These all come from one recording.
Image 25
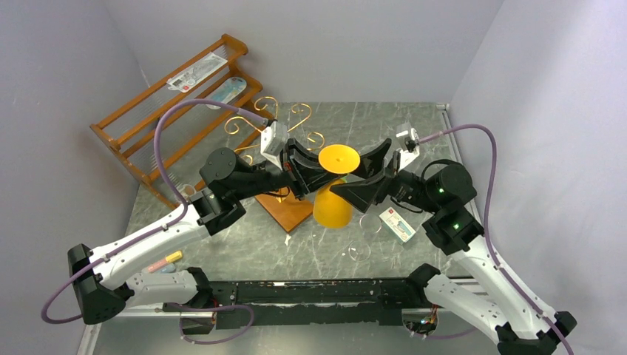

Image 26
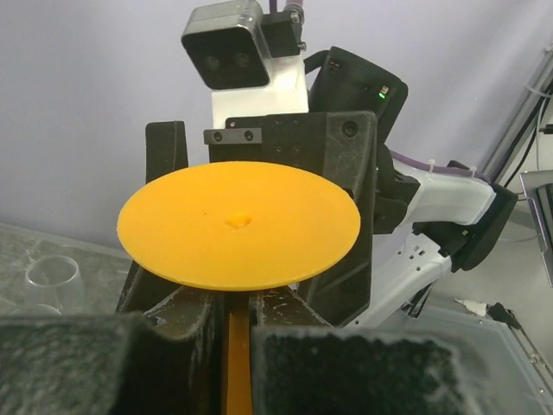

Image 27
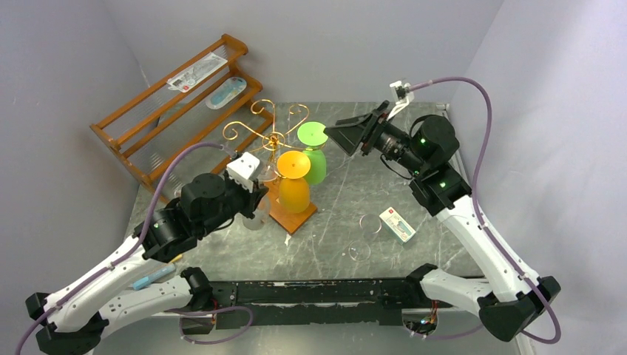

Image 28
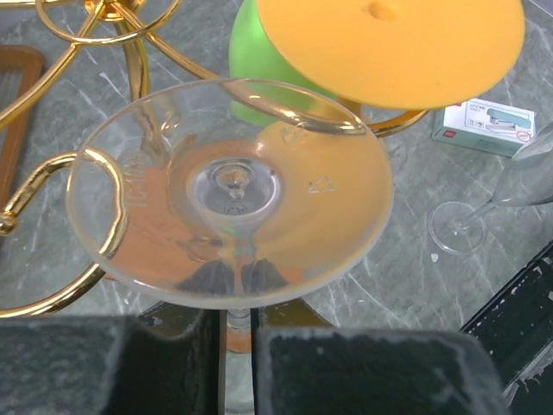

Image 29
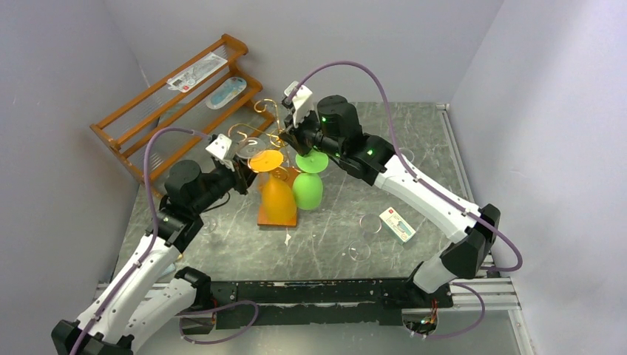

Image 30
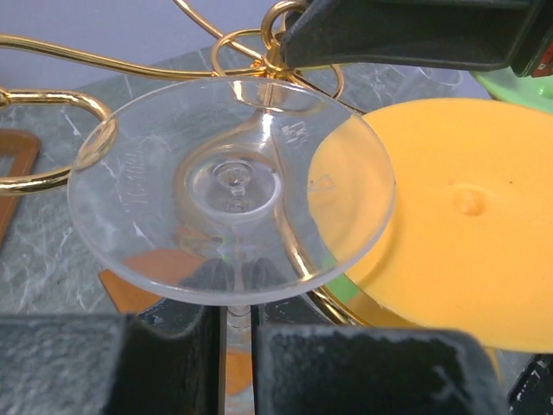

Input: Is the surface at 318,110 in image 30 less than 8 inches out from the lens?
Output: Yes
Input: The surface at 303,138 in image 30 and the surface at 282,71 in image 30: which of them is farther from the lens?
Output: surface at 282,71 in image 30
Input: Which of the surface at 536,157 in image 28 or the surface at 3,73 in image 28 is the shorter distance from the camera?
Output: surface at 536,157 in image 28
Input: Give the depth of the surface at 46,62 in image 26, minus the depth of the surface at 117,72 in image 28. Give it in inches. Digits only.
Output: 4
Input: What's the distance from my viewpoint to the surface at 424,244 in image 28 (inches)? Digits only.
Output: 17
